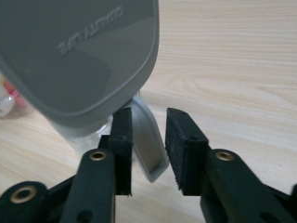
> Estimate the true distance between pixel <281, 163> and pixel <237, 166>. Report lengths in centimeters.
About 13.8 cm apart.
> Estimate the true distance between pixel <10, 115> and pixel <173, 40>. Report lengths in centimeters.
About 26.4 cm apart.
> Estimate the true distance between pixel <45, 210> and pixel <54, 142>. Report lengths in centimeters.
About 19.3 cm apart.
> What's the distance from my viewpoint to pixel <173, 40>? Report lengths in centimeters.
Roughly 32.2 cm from the viewpoint.
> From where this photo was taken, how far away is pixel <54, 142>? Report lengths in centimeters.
Approximately 22.9 cm.
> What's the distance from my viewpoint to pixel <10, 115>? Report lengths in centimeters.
Somewhere near 25.8 cm.
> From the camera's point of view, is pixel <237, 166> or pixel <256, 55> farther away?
Pixel <256, 55> is the farther one.
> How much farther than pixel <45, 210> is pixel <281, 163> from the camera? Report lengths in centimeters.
Looks like 12.2 cm.
